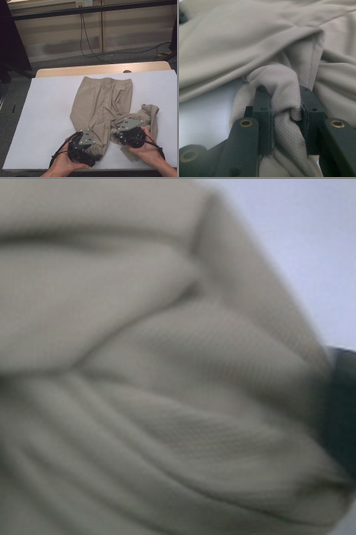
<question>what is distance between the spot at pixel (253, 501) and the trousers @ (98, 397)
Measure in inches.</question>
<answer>1.4 in</answer>
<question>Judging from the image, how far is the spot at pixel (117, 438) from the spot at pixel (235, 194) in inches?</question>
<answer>3.7 in</answer>
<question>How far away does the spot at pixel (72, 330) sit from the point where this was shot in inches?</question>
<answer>3.4 in</answer>
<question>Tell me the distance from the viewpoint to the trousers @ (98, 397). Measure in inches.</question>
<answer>3.4 in</answer>
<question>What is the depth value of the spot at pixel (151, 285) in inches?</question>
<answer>3.7 in</answer>
